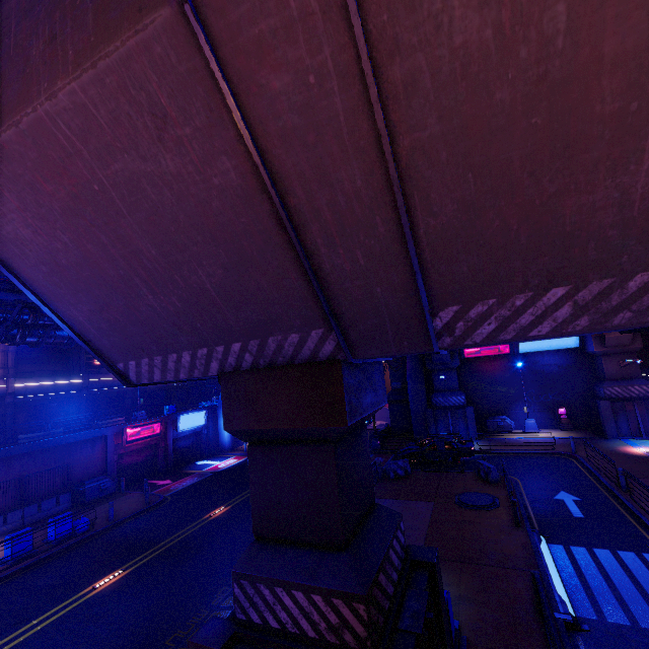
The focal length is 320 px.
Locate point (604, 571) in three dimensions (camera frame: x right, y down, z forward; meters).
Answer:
(9.20, 8.10, 10.65)

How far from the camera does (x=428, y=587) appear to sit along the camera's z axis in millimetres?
7070

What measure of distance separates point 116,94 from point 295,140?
2.14m

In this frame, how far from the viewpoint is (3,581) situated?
1382 centimetres

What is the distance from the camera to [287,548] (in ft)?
20.4

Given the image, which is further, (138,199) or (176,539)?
(176,539)

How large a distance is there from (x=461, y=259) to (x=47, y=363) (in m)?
34.3

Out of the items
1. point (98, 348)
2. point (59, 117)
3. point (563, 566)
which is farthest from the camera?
point (563, 566)

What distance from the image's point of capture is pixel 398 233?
159 inches

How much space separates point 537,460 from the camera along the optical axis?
71.0 feet

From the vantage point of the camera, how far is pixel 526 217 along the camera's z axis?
3594mm

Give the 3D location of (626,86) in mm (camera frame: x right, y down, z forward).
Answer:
(2573, -2028, 2768)

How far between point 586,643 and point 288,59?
1364 cm

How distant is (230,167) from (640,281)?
5016 millimetres

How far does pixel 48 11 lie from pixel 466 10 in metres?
5.03

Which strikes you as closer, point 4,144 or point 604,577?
point 4,144

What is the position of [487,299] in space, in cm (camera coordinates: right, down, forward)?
(218, -33, 434)

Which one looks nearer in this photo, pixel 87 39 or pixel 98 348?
pixel 87 39

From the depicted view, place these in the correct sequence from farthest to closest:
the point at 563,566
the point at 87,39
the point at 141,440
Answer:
1. the point at 141,440
2. the point at 563,566
3. the point at 87,39

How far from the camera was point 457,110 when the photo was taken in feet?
10.2

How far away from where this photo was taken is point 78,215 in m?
4.93

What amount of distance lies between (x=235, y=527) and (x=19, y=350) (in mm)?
23158

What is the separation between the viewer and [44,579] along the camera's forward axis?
13.6 meters
